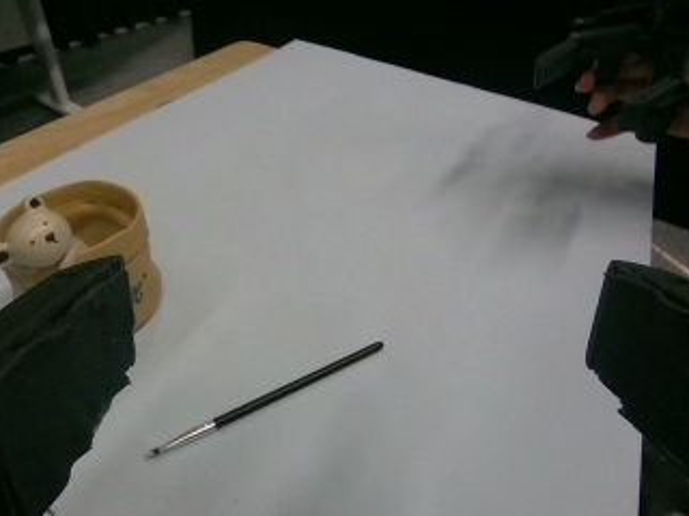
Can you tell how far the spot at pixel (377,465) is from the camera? about 0.247 m
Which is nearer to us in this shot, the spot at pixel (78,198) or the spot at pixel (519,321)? the spot at pixel (78,198)
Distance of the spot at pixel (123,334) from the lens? about 0.082 m
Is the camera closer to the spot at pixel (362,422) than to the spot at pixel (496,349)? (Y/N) Y
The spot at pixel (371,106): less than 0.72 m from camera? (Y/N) Y
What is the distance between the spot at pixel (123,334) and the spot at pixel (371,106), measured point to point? about 0.525 m
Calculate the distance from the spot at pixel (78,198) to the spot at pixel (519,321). about 0.303 m
